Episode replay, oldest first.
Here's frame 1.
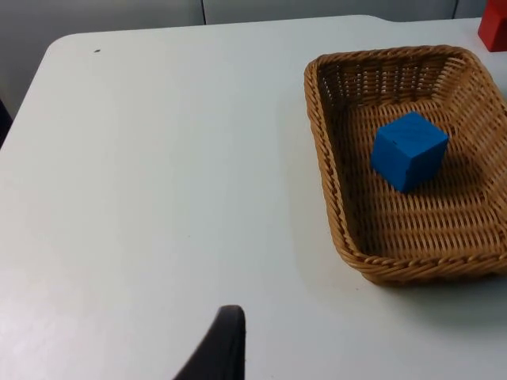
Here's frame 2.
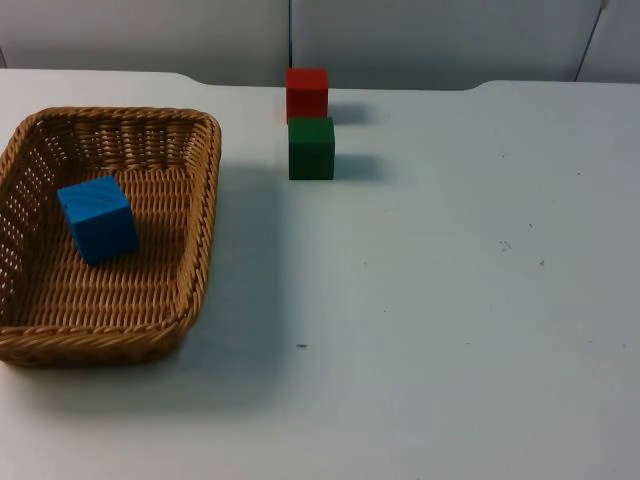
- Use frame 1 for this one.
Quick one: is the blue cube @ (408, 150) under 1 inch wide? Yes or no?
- no
